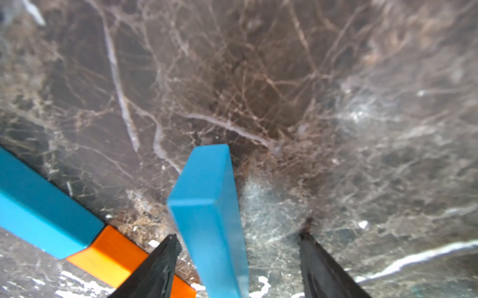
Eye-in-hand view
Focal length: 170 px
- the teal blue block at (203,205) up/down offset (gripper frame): 5 centimetres up
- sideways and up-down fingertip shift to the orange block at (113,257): 7 centimetres left and 1 centimetre down
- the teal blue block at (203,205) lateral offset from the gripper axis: 1 centimetre left
